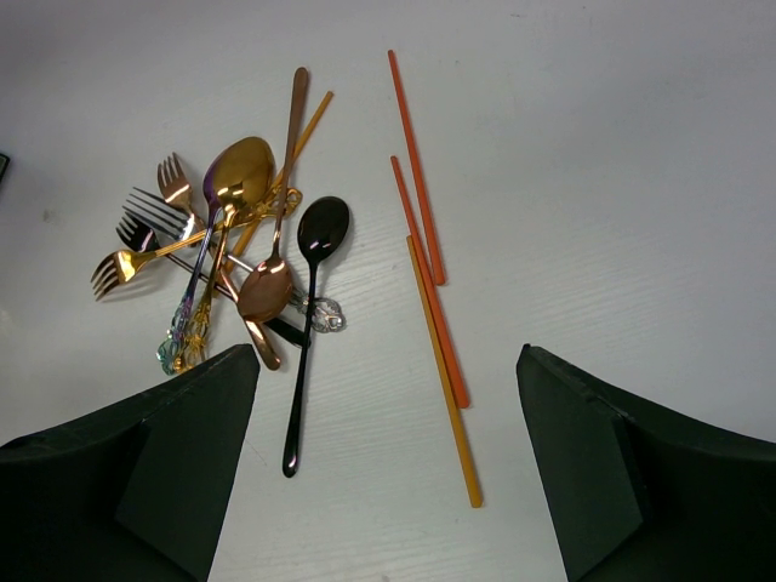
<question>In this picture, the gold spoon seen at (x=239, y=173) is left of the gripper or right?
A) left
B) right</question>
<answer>A</answer>
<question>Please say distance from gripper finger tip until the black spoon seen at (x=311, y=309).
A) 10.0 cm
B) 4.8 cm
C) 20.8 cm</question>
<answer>C</answer>
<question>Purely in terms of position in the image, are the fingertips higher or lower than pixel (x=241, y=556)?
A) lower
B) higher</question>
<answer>B</answer>
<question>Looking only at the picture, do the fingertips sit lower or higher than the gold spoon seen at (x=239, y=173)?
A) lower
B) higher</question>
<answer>A</answer>
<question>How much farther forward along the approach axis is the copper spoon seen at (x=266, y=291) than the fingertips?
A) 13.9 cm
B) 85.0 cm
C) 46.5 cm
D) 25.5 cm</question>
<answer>A</answer>
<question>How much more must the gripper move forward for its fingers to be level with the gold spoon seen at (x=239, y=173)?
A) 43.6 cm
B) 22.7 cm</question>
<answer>B</answer>
